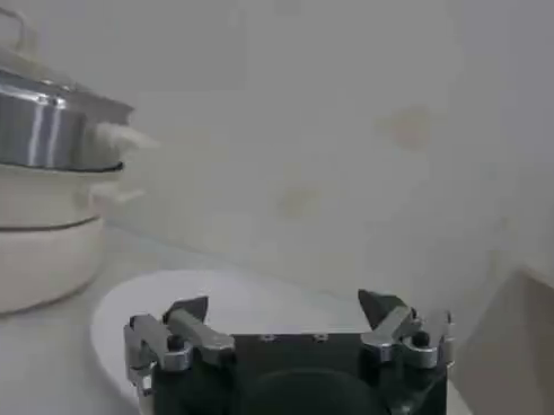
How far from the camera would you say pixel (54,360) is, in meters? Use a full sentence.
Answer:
Pixel (54,360) appears at a camera distance of 0.306 m.
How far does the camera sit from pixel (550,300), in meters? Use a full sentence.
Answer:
The photo places pixel (550,300) at a depth of 0.565 m.
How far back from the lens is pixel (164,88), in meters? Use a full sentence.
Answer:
The z-distance from the camera to pixel (164,88) is 0.638 m.
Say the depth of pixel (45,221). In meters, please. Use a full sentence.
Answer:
The distance between the lens and pixel (45,221) is 0.340 m.
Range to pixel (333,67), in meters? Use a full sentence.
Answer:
The z-distance from the camera to pixel (333,67) is 0.620 m.
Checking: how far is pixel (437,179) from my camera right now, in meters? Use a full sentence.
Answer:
From the lens, pixel (437,179) is about 0.640 m away.
